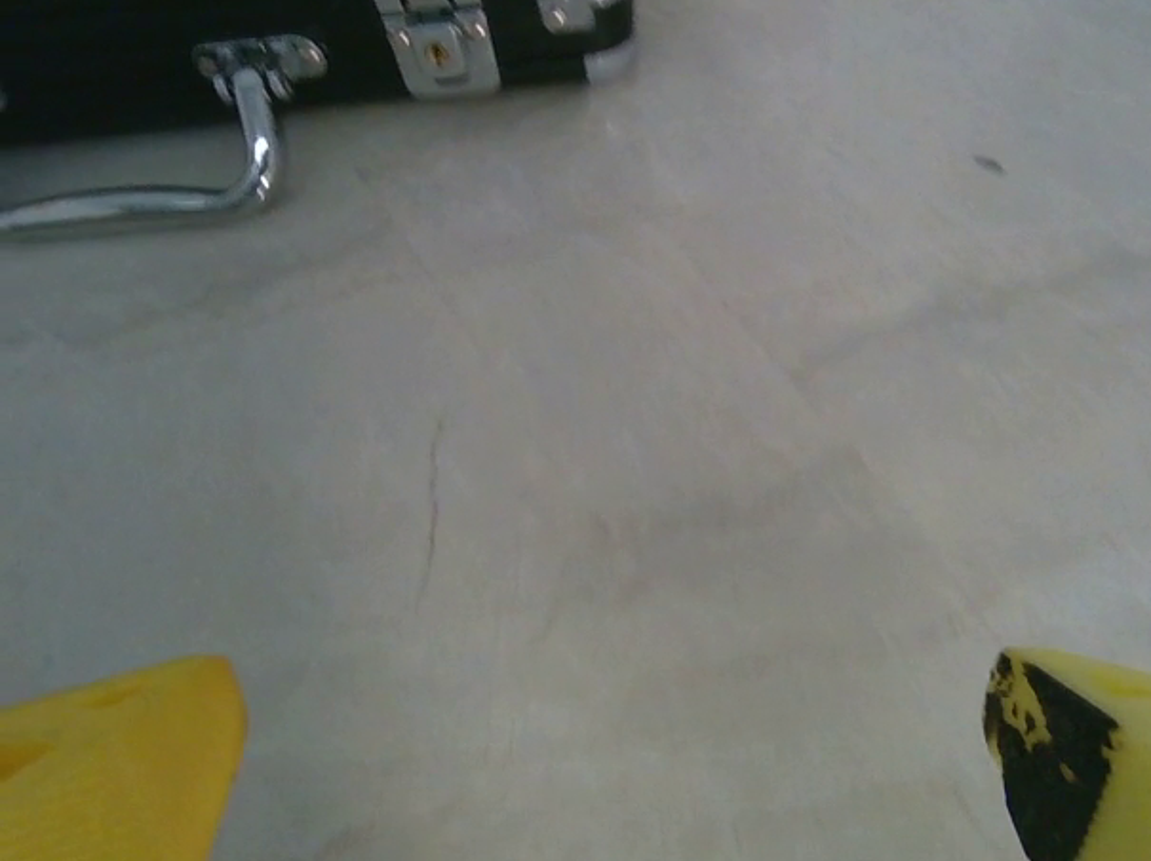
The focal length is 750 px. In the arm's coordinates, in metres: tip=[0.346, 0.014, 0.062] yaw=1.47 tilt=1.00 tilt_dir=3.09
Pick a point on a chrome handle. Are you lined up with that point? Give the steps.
Chrome handle: pixel (248, 71)
Spot straight below the gripper: (633, 745)
Gap right in the image ≈ -0.096 m
Gap up in the image ≈ 0.162 m
Image right, in the arm's axes = (cos(yaw), sin(yaw)) = (cos(1.47), sin(1.47)) = (0.101, 0.995)
Image up, in the arm's axes = (-sin(yaw), cos(yaw)) = (-0.995, 0.101)
Move = gap right · image right + gap up · image up = -0.096 · (0.101, 0.995) + 0.162 · (-0.995, 0.101) = (-0.171, -0.079) m
Target = tip + move = (0.346, 0.014) + (-0.171, -0.079) = (0.175, -0.065) m
Length of the move = √((-0.171)² + (-0.079)²) = 0.188 m
Lined up (within 0.02 m)? 0.188 ≥ 0.02, so no
